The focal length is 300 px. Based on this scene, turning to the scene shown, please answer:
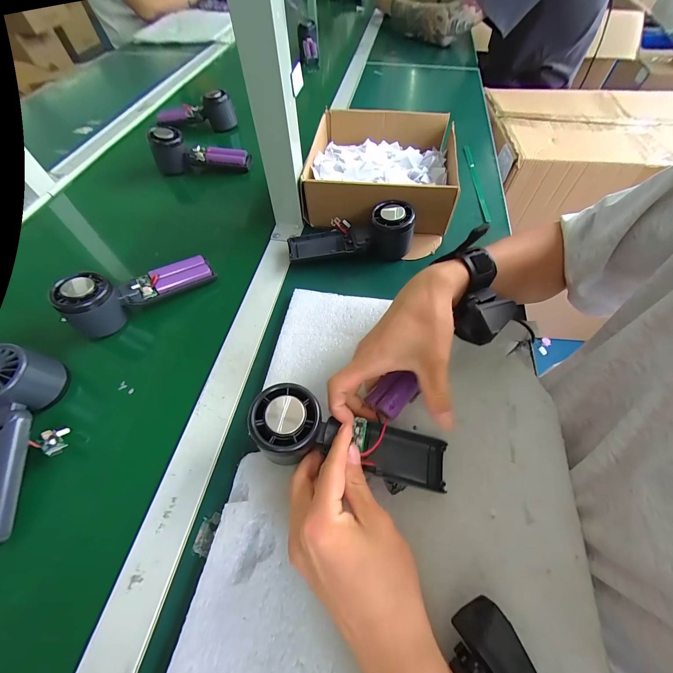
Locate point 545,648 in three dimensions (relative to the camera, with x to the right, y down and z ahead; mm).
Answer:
(140, 208, 200)

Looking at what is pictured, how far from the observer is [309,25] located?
0.87 meters

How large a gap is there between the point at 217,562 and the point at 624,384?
34.9cm

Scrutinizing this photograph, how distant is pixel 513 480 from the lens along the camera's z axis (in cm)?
25.5

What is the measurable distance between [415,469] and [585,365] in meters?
0.18

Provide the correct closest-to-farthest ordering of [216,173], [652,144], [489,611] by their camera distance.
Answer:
1. [489,611]
2. [216,173]
3. [652,144]

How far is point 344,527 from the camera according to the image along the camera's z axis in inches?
7.02

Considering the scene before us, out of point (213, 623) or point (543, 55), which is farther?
point (543, 55)

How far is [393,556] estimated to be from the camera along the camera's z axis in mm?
175

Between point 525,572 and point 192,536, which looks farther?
point 192,536

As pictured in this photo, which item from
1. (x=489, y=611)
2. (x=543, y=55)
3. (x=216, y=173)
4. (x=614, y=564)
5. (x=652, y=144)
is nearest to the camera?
(x=489, y=611)

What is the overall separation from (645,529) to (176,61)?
1.54 m

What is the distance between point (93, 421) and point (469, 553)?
16.45 inches

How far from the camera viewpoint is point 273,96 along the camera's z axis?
1.013 feet

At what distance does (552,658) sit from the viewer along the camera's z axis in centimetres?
19.8

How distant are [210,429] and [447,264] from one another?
0.27 m

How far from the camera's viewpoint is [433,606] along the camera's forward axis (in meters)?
0.21

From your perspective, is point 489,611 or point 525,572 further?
point 525,572

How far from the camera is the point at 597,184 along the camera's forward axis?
702 millimetres

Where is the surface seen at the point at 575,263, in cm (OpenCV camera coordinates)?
(23.8, -7.3, 29.9)

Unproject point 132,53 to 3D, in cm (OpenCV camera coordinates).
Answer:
(-69.7, -97.0, 102.7)

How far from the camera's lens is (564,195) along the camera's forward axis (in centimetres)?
72.2

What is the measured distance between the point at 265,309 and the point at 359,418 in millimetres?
182
